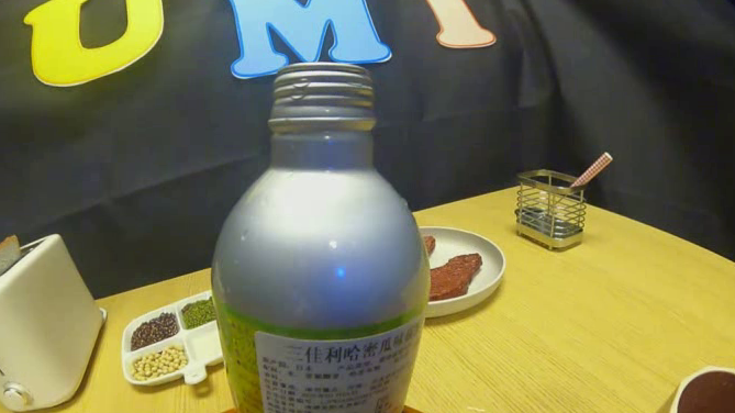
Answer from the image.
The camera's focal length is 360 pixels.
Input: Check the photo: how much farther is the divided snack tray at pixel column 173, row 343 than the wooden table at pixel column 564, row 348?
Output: about 4.2 cm
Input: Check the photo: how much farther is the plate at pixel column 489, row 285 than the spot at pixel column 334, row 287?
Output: about 25.4 cm
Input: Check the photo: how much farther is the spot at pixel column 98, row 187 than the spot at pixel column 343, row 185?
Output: about 38.9 cm
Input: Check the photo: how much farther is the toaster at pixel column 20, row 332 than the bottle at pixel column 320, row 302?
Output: about 10.3 cm
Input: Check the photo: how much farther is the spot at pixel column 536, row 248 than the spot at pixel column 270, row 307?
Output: about 37.7 cm
